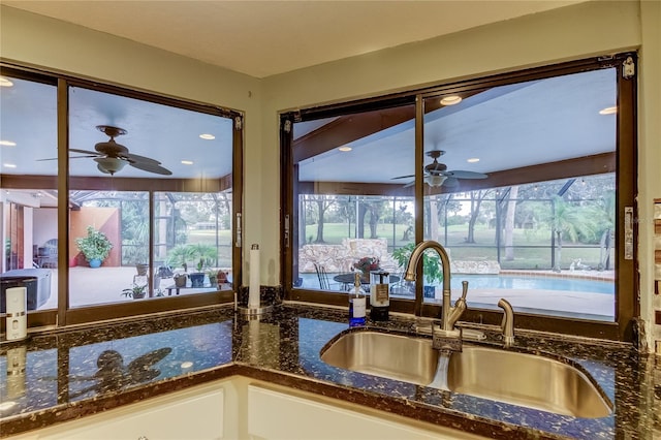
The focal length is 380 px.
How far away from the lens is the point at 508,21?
4.86ft

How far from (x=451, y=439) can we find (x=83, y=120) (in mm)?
1800

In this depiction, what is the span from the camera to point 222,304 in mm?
1995

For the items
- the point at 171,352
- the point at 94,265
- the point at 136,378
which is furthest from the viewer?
the point at 94,265

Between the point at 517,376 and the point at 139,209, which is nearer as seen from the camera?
the point at 517,376

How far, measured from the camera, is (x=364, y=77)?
180cm

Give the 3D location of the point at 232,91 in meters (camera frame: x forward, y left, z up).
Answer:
(1.99, 0.52, 0.68)

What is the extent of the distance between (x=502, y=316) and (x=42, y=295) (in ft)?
6.19

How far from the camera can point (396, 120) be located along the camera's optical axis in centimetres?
184

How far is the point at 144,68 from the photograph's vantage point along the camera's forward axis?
5.57 feet

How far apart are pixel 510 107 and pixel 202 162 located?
1.52m

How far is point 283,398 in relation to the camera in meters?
1.15

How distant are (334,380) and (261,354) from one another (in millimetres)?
321

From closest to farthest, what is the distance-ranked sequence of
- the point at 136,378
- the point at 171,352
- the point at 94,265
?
the point at 136,378 → the point at 171,352 → the point at 94,265

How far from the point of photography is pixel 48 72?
150 centimetres

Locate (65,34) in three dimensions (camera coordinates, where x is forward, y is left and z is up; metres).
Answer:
(1.50, 1.06, 0.74)

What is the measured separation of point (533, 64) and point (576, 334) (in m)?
1.05

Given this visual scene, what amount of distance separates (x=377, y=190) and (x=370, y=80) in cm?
54

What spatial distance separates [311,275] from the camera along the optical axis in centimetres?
207

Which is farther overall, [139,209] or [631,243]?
[139,209]

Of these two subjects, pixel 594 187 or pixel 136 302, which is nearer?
pixel 594 187

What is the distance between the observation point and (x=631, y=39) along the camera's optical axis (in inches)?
51.7

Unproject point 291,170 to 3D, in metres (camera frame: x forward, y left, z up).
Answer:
(2.11, 0.22, 0.28)
